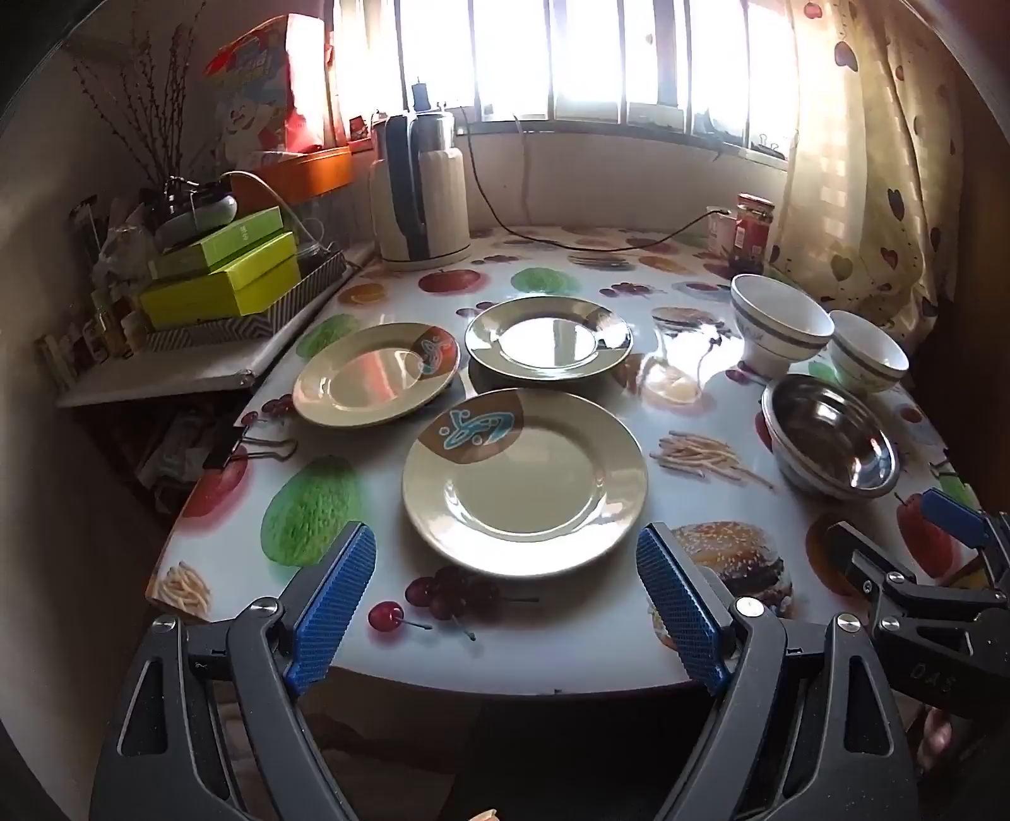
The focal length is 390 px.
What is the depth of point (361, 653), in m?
0.161
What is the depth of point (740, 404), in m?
0.283
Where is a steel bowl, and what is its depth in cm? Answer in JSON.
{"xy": [832, 448], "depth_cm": 23.3}
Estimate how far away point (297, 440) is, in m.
0.279
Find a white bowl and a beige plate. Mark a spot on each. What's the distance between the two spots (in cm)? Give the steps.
White bowl: pixel (780, 323), depth ≈ 25.0 cm
Beige plate: pixel (524, 483), depth ≈ 23.8 cm
Gap across the image ≈ 24.5 cm
Depth gap = 25.0 − 23.8 = 1.2 cm
Distance = √(gap across the image² + depth gap²) = √(24.5² + 1.2²) = 24.5 cm
